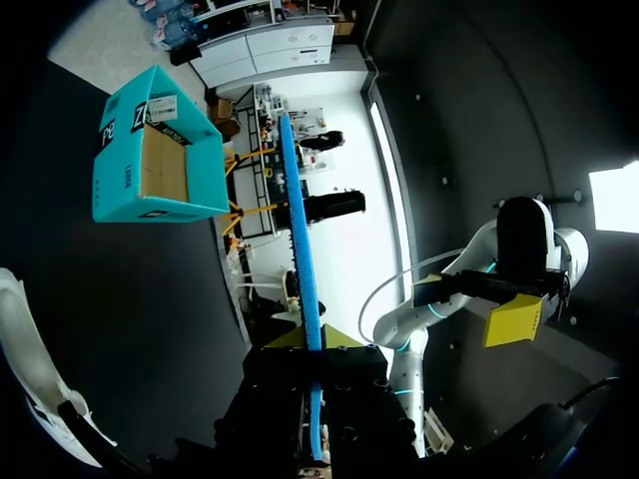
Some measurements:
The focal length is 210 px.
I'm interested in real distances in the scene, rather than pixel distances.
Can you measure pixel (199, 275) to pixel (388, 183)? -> 307.2 centimetres
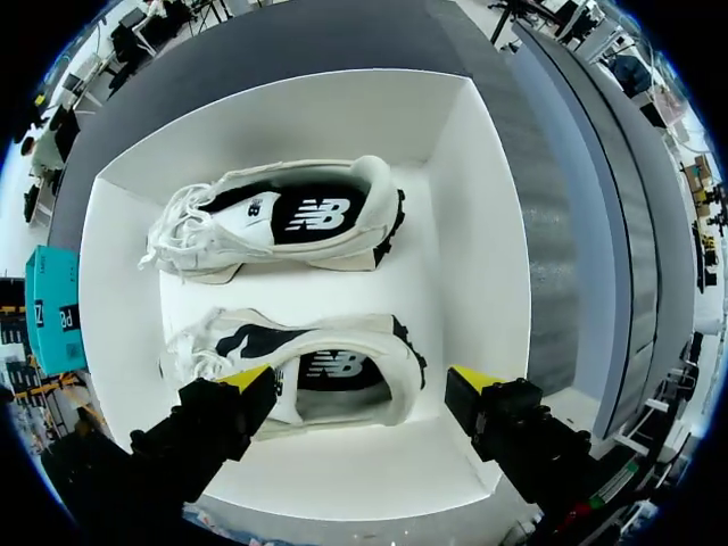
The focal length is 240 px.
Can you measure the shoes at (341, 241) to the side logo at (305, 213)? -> 6.7 centimetres
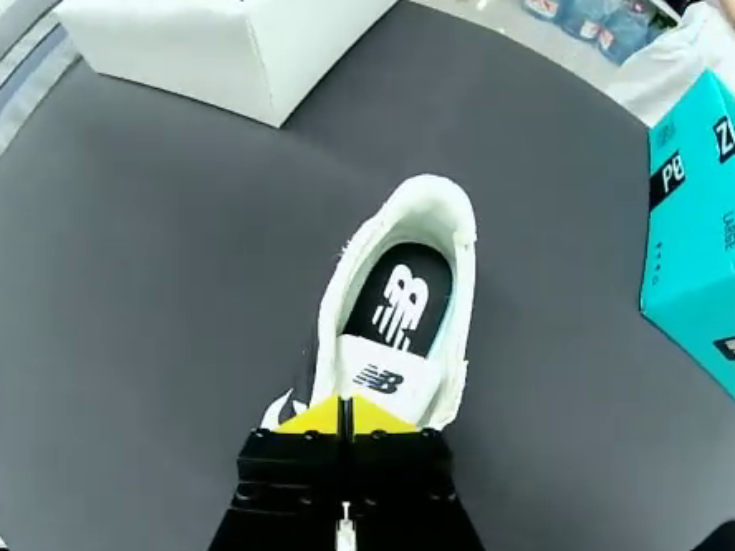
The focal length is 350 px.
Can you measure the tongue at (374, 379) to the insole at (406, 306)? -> 9.3 centimetres
